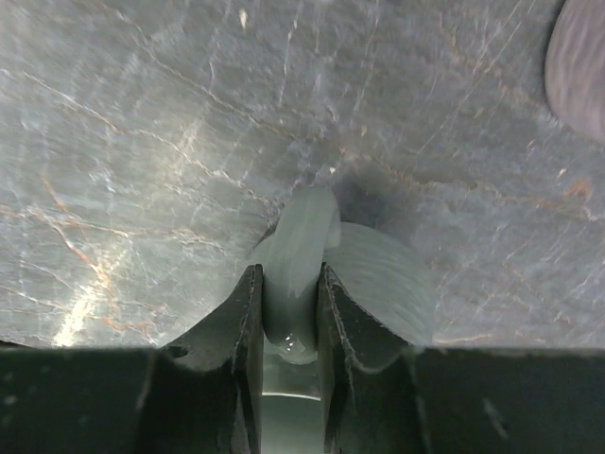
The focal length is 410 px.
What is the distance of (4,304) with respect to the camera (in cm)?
21.8

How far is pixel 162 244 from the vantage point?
0.699 feet

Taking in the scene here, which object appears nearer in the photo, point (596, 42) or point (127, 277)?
point (596, 42)

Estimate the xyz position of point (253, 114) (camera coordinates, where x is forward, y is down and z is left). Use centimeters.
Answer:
(18.0, -4.9, 2.1)

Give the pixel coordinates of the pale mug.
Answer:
(386, 279)

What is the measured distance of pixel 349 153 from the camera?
0.656 ft

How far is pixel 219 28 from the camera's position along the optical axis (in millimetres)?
157

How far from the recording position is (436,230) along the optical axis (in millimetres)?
240

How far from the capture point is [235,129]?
18.3cm

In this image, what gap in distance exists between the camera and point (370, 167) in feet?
0.679

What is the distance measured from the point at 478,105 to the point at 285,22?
101mm

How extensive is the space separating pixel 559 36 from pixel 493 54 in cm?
2.5

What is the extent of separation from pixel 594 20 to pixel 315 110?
113mm

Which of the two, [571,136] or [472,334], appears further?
[472,334]

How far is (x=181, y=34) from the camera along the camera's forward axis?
15.6 centimetres

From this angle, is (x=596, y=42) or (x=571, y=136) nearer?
(x=596, y=42)

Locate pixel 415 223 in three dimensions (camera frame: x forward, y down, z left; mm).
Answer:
(234, -2, -64)

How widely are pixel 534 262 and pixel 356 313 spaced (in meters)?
0.224
